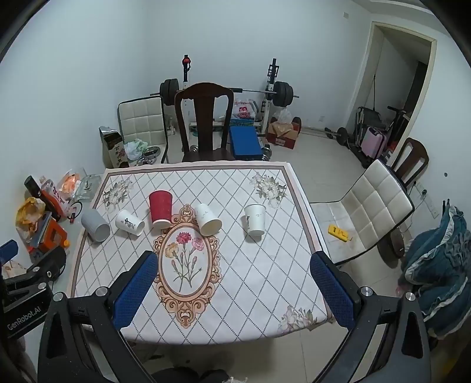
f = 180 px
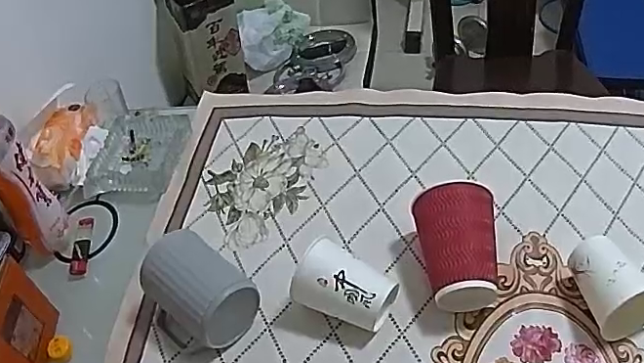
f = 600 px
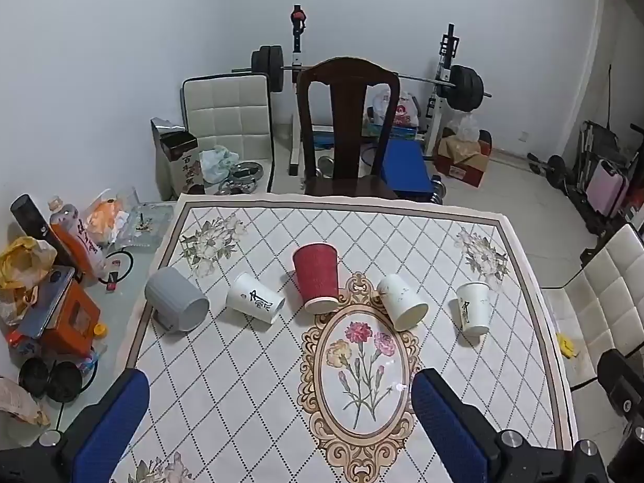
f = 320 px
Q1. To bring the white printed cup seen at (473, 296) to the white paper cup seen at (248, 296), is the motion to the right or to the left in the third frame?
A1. left

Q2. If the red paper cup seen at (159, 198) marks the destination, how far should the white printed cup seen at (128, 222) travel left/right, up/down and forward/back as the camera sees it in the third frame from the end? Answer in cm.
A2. 9.6 to the right; 7.8 up; 4.7 forward

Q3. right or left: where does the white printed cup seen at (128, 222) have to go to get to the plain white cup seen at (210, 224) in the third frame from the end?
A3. right

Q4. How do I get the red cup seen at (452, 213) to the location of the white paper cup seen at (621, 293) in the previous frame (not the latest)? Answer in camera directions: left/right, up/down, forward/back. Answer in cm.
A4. 15.4 to the right; 7.5 down; 5.3 back

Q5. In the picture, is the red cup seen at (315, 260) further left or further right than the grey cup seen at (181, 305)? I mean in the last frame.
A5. right

